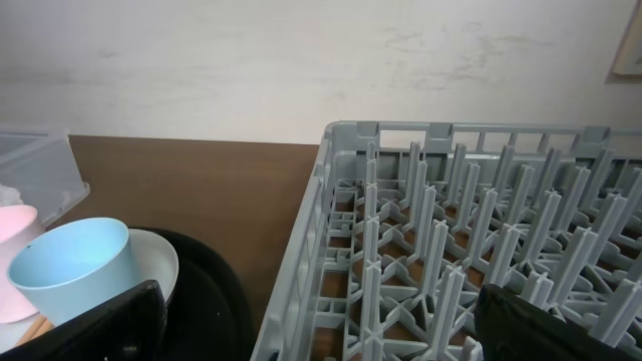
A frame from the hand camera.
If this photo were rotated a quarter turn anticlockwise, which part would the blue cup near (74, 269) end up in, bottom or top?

Bottom.

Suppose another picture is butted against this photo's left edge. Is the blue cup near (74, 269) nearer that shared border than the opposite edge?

Yes.

